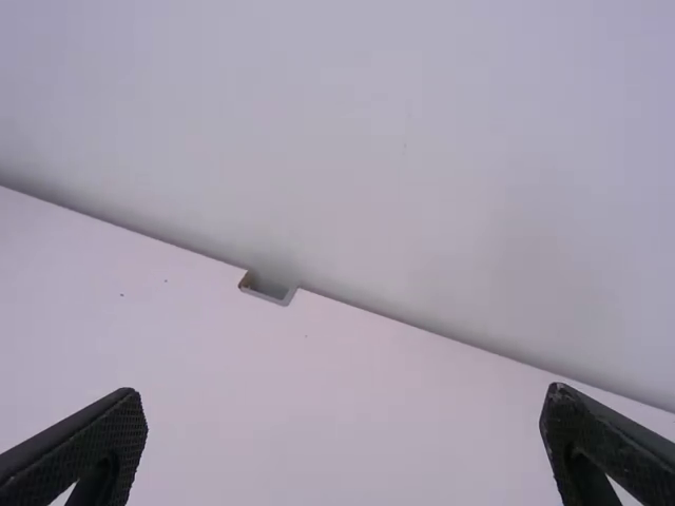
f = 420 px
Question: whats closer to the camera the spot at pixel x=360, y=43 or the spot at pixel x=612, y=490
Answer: spot at pixel x=612, y=490

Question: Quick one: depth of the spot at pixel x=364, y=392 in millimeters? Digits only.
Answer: 405

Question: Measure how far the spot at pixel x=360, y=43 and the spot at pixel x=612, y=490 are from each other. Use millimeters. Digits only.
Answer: 303

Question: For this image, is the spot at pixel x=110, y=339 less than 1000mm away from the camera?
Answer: Yes

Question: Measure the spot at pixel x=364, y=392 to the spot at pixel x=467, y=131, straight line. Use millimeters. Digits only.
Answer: 257

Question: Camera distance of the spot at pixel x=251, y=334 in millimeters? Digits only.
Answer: 439

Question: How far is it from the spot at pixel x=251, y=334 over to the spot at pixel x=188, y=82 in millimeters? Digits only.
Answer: 254

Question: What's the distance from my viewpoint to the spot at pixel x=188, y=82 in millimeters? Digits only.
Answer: 377

